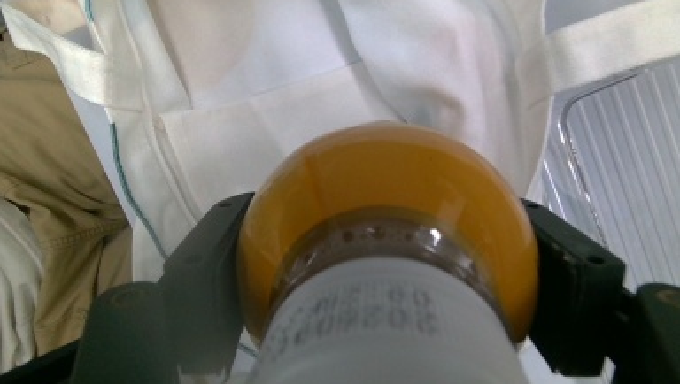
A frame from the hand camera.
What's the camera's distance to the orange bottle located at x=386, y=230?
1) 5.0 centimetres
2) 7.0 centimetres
2
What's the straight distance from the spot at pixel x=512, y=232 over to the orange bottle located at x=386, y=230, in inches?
1.1 inches.
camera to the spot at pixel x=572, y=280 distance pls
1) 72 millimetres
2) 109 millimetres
1
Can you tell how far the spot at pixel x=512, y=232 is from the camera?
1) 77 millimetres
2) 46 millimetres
1
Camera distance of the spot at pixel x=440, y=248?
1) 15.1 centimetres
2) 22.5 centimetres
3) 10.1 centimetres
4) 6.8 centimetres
4
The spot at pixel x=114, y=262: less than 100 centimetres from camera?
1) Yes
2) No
1
